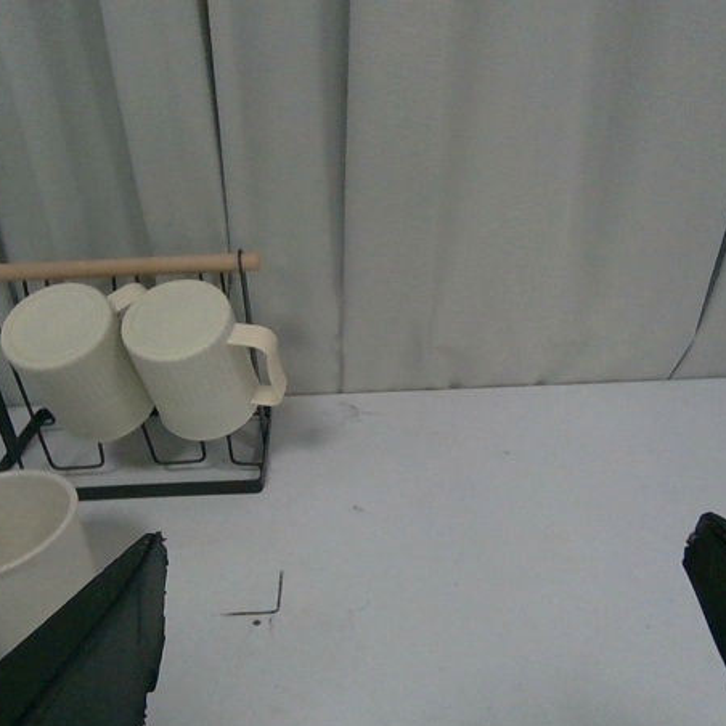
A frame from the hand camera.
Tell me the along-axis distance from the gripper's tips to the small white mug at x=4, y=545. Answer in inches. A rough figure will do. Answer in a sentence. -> The along-axis distance from the fingertips to the small white mug at x=4, y=545 works out to 9 in.
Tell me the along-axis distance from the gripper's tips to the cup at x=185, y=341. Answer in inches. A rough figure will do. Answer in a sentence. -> The along-axis distance from the fingertips to the cup at x=185, y=341 works out to 12 in.
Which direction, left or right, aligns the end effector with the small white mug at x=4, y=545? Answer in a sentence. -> Relative to my fingers, the small white mug at x=4, y=545 is on my left.
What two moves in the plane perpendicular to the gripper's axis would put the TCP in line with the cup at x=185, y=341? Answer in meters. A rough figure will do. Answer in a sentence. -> The sideways and vertical offset from the gripper's axis to the cup at x=185, y=341 is 0.12 m left and 0.11 m down.
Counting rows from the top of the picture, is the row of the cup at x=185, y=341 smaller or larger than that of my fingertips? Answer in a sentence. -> The row number is smaller for the cup at x=185, y=341.
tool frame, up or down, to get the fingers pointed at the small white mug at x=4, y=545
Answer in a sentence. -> For pointing at the small white mug at x=4, y=545, the required vertical shift in the end effector's frame is down.
